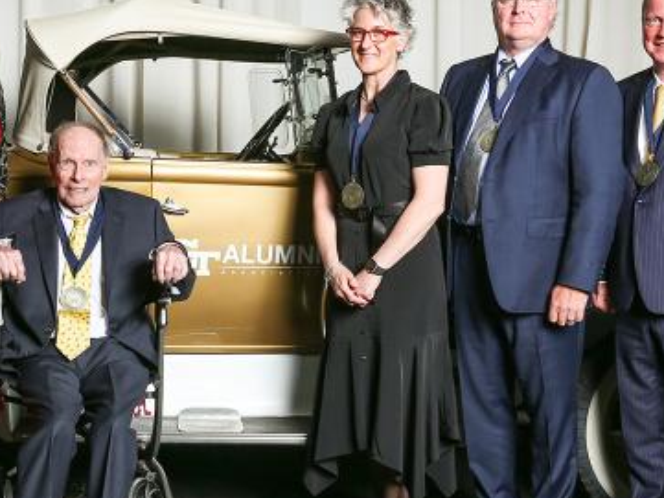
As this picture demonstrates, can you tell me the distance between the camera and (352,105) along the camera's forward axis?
371cm

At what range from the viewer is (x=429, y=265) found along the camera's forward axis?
11.8 ft

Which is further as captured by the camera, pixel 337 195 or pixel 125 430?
pixel 337 195

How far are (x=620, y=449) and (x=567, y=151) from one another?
1152 mm

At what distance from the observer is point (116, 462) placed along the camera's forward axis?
3.07 m

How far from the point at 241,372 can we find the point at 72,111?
1.02 metres

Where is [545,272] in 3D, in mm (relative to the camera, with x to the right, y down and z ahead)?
(591, 67, 3579)

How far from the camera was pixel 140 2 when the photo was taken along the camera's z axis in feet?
13.8

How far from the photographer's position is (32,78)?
410 cm

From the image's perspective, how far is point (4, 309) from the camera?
3320mm

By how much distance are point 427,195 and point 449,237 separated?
256mm

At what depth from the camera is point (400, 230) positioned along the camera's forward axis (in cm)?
351

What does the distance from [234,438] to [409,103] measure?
46.2 inches

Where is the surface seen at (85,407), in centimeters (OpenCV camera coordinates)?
(-62, 40, 321)

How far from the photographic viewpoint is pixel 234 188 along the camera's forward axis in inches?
159

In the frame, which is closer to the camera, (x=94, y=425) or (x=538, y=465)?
(x=94, y=425)

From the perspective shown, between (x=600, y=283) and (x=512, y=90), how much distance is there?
2.04ft

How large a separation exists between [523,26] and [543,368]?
96 cm

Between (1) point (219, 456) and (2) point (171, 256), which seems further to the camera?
(1) point (219, 456)

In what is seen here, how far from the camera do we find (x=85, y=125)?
3.30 metres

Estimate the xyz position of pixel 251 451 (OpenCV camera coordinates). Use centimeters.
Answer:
(-33, 84, 530)

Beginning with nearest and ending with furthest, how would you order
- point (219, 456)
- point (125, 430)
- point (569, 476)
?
point (125, 430), point (569, 476), point (219, 456)

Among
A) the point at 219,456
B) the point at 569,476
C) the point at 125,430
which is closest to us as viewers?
the point at 125,430
